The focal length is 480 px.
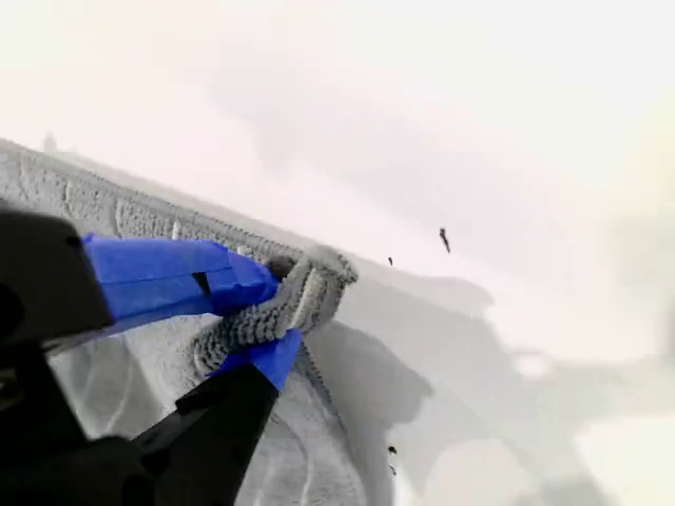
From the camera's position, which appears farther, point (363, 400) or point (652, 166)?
point (363, 400)

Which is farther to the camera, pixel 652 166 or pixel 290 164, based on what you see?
pixel 290 164

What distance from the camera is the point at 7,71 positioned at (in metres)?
0.234

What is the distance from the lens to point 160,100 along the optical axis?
18.7 centimetres

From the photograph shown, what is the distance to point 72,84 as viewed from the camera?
0.695 feet

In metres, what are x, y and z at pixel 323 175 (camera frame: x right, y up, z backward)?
(-0.006, 0.026, -0.161)

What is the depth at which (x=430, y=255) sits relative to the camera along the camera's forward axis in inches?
5.91

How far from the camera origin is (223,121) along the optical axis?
0.575ft

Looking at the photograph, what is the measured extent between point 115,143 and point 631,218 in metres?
0.195

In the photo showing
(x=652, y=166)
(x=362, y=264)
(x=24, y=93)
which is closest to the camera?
(x=652, y=166)

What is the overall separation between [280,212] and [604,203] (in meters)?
0.103

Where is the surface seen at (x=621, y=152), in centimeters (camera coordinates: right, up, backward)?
(7.0, 2.5, -11.9)

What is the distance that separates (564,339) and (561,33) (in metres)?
0.082

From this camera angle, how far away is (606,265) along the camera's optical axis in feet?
0.417

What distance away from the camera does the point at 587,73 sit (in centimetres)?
11.8

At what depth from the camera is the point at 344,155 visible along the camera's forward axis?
155mm

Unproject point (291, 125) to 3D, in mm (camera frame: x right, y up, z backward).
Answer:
(-17, 43, -162)

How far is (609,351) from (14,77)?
0.278 m

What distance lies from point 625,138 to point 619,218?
0.066 feet

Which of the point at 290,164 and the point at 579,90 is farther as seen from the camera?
the point at 290,164

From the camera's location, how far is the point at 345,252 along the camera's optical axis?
163 millimetres

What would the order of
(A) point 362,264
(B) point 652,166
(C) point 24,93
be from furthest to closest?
(C) point 24,93 → (A) point 362,264 → (B) point 652,166
